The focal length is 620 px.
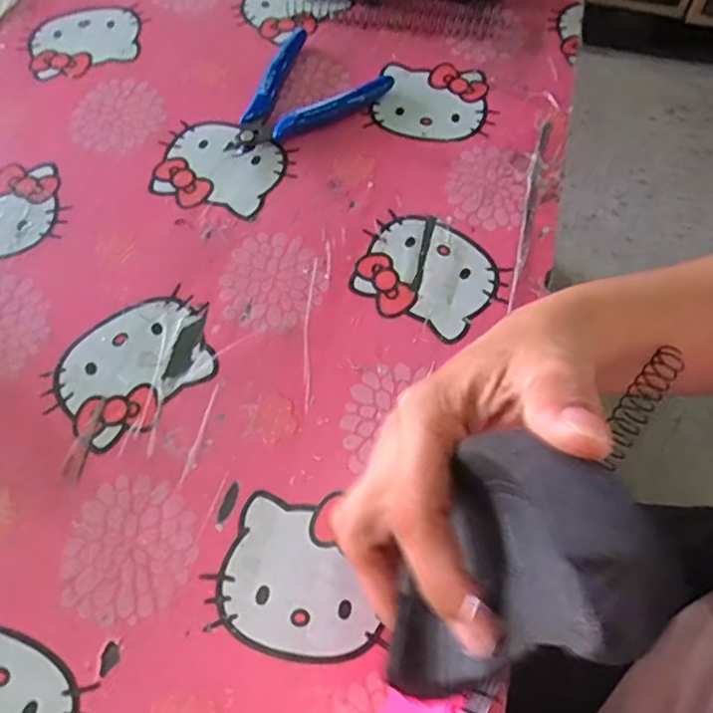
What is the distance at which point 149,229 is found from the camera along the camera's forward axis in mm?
377

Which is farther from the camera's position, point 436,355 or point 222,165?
point 222,165

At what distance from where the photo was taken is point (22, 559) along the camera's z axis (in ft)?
0.946

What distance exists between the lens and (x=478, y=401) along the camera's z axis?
205 mm

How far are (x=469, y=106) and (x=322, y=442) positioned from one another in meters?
0.260

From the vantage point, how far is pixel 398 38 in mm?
452

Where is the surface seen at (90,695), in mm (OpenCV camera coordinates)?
(-114, 145, 264)

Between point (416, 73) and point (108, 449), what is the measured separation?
325 millimetres

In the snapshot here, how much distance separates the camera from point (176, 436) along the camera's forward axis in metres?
0.317

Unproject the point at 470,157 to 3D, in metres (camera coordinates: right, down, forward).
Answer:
(0.075, -0.130, 0.403)

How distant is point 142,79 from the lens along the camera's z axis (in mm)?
435

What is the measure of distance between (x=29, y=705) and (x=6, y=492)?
97mm

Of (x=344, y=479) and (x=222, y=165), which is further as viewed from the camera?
(x=222, y=165)

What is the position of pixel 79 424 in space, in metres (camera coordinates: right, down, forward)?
(-0.144, 0.035, 0.319)

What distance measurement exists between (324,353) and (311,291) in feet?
0.136

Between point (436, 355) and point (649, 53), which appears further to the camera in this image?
point (649, 53)

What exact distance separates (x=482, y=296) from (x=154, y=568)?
0.740 ft

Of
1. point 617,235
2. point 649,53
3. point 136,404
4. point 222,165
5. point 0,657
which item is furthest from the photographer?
point 649,53

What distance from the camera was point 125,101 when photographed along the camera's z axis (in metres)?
0.426

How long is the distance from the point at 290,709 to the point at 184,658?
0.051 meters

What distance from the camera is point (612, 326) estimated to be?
254 mm

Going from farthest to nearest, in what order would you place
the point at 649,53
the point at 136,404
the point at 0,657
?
1. the point at 649,53
2. the point at 136,404
3. the point at 0,657

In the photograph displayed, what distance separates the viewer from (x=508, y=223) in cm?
38.2
